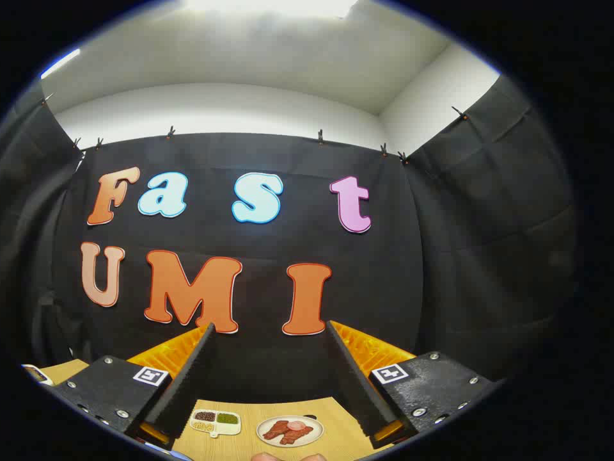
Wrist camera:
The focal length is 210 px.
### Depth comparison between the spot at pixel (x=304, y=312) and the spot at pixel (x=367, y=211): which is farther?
the spot at pixel (x=367, y=211)

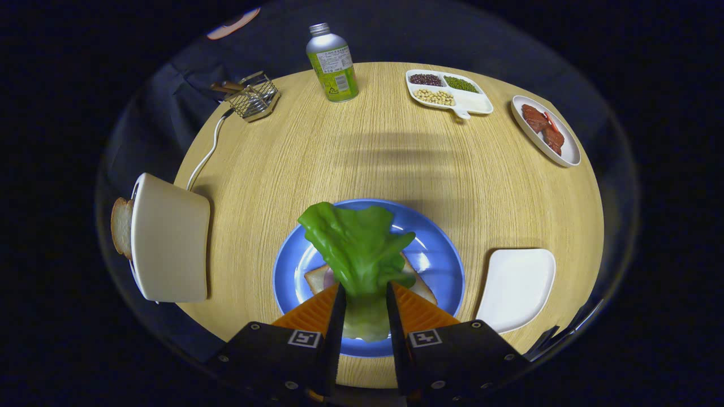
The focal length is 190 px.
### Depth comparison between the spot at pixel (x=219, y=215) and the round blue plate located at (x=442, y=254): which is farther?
the spot at pixel (x=219, y=215)

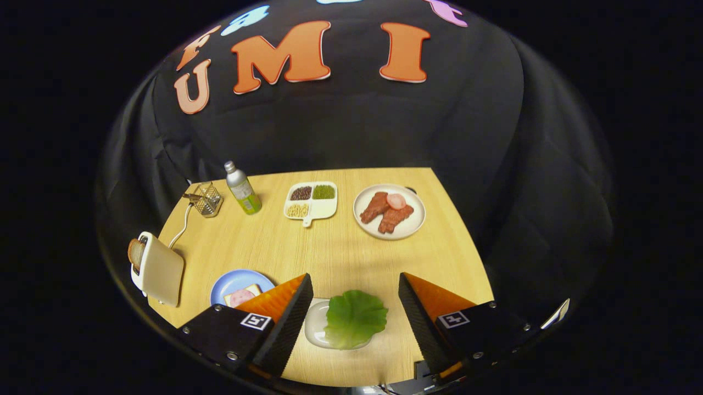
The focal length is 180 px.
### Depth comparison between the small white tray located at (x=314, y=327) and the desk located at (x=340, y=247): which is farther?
the desk

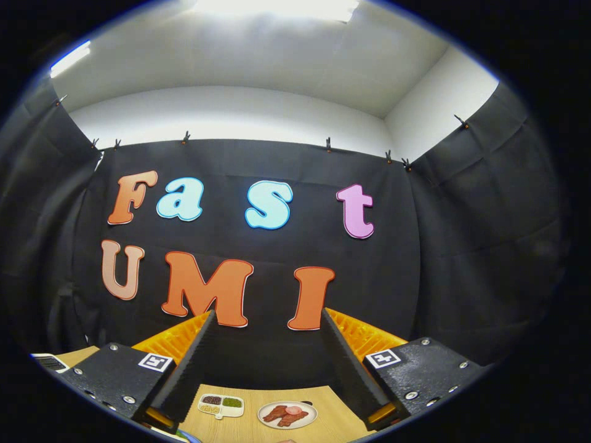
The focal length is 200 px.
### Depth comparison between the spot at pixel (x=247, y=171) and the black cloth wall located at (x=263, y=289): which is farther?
the spot at pixel (x=247, y=171)

